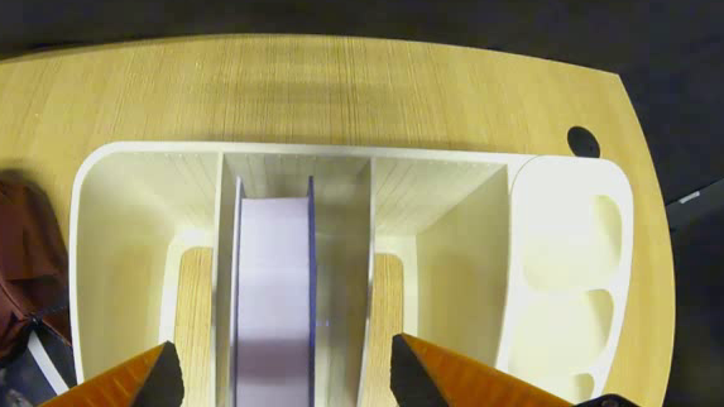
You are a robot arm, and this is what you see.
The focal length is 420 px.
A string stretched from pixel (x=23, y=183) to pixel (x=372, y=171) would measure 39.3 cm.
The camera is separated from the bookshelf near (x=125, y=224) by 24.4 cm.
Pixel (x=372, y=171) is at a depth of 21.6 cm.
